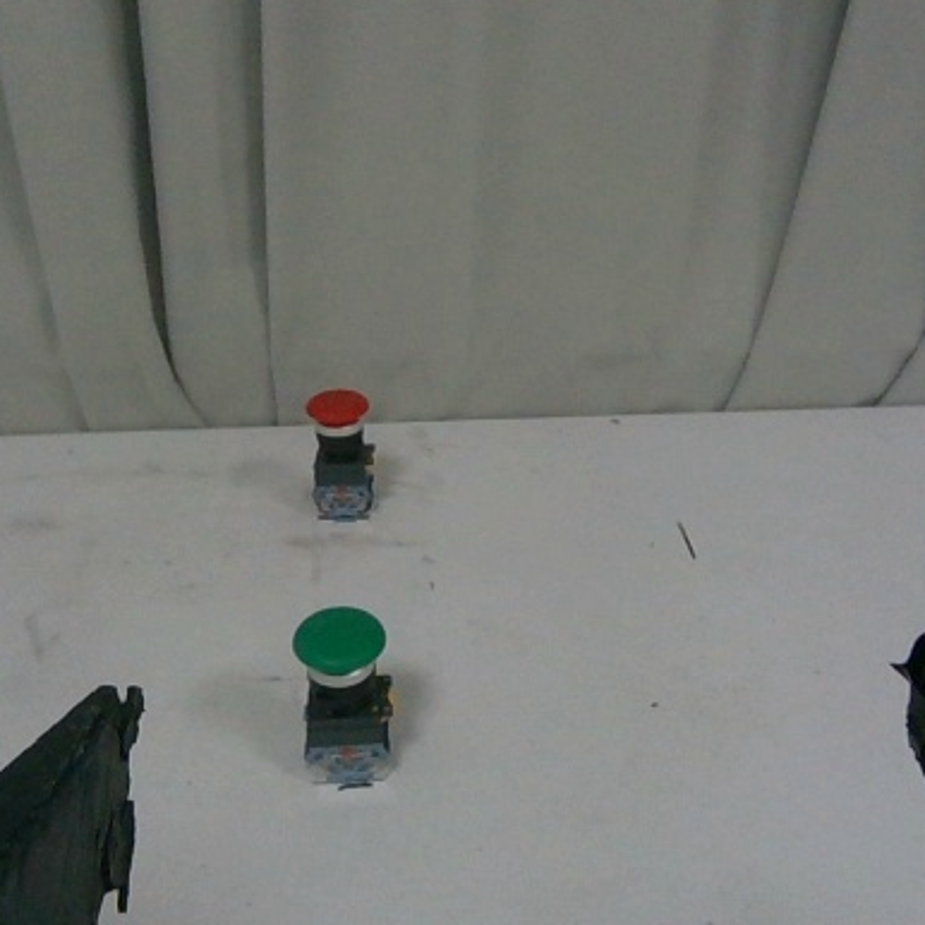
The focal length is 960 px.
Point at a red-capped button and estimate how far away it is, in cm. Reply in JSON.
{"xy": [339, 406], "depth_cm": 58.0}
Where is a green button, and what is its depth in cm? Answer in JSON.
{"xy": [339, 643], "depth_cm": 39.4}
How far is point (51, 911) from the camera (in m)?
0.081
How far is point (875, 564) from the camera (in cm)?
54.9
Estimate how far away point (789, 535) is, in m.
0.577
